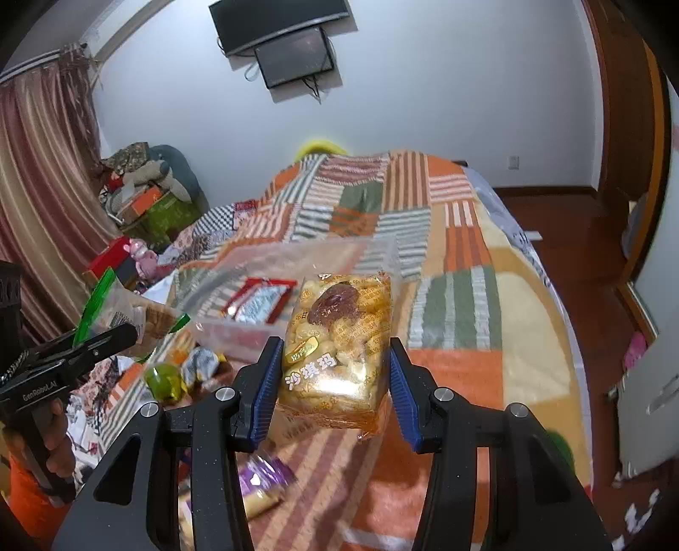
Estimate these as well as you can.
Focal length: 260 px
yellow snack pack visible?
Yes

